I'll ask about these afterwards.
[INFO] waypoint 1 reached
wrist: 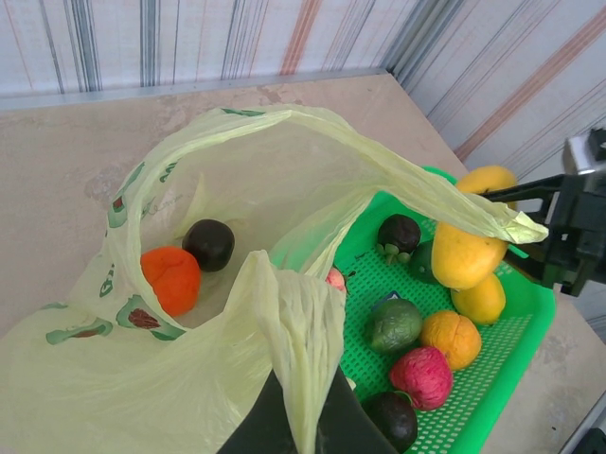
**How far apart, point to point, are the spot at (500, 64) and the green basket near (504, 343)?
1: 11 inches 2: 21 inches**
2: 21 inches

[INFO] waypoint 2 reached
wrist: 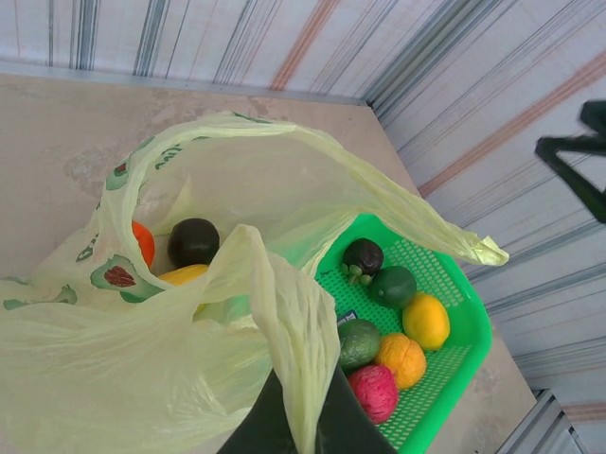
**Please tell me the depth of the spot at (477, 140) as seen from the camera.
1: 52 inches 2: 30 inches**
2: 30 inches

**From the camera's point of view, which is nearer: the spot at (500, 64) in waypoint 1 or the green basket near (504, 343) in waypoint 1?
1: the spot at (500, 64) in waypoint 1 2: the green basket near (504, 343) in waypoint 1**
2: the green basket near (504, 343) in waypoint 1

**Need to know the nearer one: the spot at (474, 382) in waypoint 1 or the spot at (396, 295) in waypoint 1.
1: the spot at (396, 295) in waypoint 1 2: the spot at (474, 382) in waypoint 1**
2: the spot at (474, 382) in waypoint 1

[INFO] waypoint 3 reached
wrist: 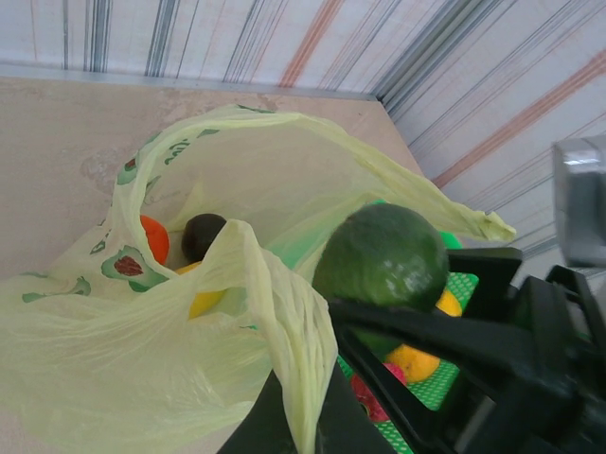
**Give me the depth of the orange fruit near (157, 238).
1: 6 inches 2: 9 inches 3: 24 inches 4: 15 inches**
4: 15 inches

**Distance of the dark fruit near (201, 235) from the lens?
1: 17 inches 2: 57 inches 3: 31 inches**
1: 17 inches

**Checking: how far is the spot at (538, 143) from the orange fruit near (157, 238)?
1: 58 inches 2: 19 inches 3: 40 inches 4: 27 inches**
4: 27 inches

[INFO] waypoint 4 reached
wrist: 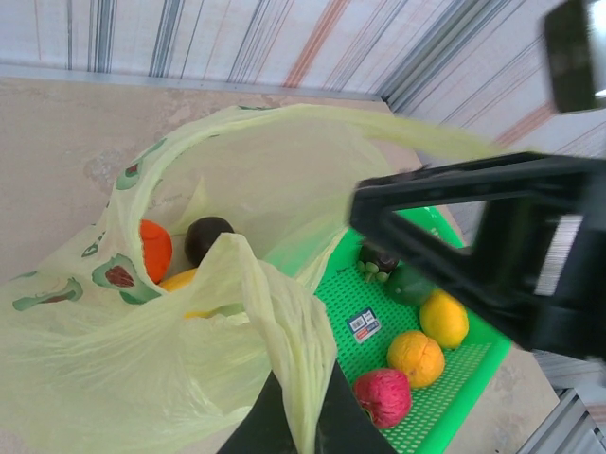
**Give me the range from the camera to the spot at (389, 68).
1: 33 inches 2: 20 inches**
1: 33 inches

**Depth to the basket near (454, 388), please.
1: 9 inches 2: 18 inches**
2: 18 inches

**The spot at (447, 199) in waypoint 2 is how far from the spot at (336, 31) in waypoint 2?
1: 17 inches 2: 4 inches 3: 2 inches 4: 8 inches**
1: 17 inches

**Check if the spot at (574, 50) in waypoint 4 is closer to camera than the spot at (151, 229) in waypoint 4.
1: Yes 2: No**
1: Yes

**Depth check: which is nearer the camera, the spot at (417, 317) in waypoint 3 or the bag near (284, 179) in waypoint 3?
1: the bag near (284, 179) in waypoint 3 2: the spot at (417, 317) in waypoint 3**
2: the spot at (417, 317) in waypoint 3

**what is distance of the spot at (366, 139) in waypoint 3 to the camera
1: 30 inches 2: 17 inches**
1: 30 inches

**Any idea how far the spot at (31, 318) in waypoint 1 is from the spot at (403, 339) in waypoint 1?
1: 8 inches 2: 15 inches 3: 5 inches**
2: 15 inches

